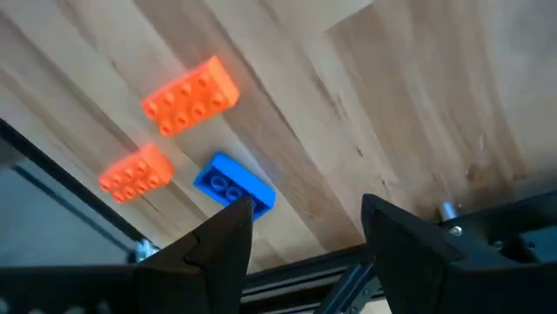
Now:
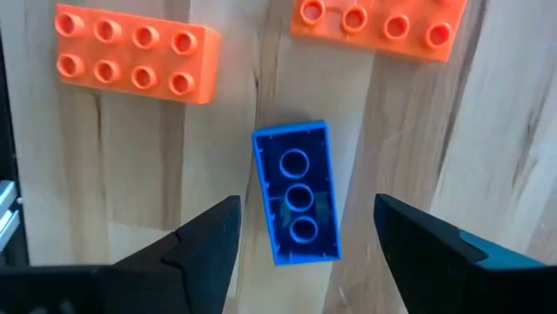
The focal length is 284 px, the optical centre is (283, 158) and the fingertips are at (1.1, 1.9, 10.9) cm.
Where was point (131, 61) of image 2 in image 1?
[133, 185]
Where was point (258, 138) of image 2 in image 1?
[197, 183]
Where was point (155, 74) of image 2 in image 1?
[143, 184]
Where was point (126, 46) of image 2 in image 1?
[126, 181]
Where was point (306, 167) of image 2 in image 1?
[222, 180]
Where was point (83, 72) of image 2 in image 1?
[123, 198]
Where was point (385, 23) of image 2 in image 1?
[193, 114]
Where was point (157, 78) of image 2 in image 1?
[145, 185]
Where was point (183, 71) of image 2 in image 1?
[151, 177]
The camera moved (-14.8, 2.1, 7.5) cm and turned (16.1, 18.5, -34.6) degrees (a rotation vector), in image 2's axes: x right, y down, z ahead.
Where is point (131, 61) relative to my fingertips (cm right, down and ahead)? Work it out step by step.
In image 1: (133, 185)
Lens distortion: small
Corrected for the turn = (133, 185) rotated by (-16.1, -18.5, 34.6) degrees = (-26, 130)
Disparity in x = -26 - 131 = -157 px
Pixels from centre = -26 - 283 = -309 px
Depth = (focal length * move right - pixels from centre * move ahead) / disparity = (284 * (-14.8) - (-309) * 7.5) / (-157) = (-4203.2 - (-2317.5)) / (-157) = -1885.7 / (-157) = 12.0 cm
Right of the camera = (x - centre x) * depth / focal length = (131 - 283) * 12.0 / 284 = -6.4 cm
Down from the camera = (y - centre y) * depth / focal length = (61 - 158) * 12.0 / 284 = -4.1 cm
Offset = (right, down, depth) - fingertips = (-6.4, -4.1, 12.0) - (1.1, 1.9, 10.9) = (-7.5, -6.0, 1.1) cm
Between the fingers? no
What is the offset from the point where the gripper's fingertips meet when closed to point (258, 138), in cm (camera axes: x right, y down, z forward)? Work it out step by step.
In image 1: (197, 183)
Lens distortion: small
Corrected for the turn = (197, 183) rotated by (-16.1, -18.5, 34.6) degrees = (55, 176)
Disparity in x = 55 - 258 = -203 px
Pixels from centre = 55 - 283 = -228 px
Depth = (focal length * move right - pixels from centre * move ahead) / disparity = (284 * (-14.8) - (-228) * 7.5) / (-203) = (-4203.2 - (-1710)) / (-203) = -2493.2 / (-203) = 12.3 cm
Right of the camera = (x - centre x) * depth / focal length = (258 - 283) * 12.3 / 284 = -1.1 cm
Down from the camera = (y - centre y) * depth / focal length = (138 - 158) * 12.3 / 284 = -0.9 cm
Offset = (right, down, depth) - fingertips = (-1.1, -0.9, 12.3) - (1.1, 1.9, 10.9) = (-2.2, -2.8, 1.4) cm
Between the fingers? no
